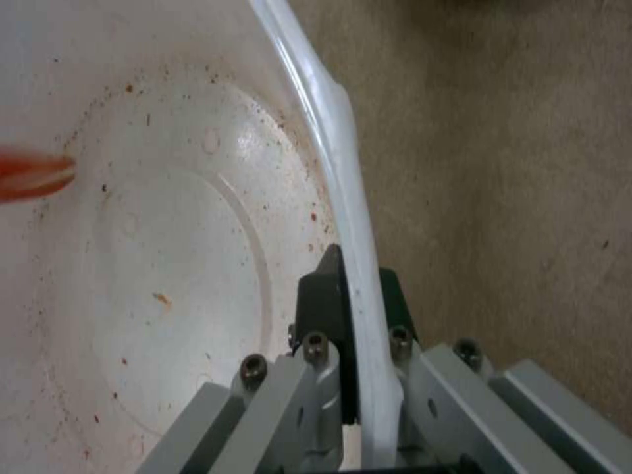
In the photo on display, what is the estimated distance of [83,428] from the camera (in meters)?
0.190

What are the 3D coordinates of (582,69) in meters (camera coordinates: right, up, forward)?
(0.454, 0.215, 0.548)

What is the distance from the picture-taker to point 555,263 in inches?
23.35

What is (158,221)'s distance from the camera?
189 millimetres

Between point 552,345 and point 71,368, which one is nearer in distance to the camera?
point 71,368

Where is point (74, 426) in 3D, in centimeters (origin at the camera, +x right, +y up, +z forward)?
(-14.2, -8.4, 18.9)

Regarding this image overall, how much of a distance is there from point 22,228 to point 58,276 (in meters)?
0.027

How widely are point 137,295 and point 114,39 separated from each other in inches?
4.26

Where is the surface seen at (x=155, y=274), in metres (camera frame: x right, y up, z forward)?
(-0.096, -0.017, 0.192)

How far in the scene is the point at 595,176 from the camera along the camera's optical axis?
21.93 inches

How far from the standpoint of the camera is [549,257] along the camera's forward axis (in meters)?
0.596

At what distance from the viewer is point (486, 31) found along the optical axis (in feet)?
1.953

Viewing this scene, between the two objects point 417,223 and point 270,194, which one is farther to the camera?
point 417,223

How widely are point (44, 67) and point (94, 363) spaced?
128 mm

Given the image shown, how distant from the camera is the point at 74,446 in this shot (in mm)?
187

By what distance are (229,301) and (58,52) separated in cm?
13.3

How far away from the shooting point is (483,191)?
2.058 ft

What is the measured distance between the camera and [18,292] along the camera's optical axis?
18.6 cm

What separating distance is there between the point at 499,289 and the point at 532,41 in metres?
0.345

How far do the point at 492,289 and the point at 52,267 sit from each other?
2.236 ft

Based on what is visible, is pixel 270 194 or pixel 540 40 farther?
pixel 540 40
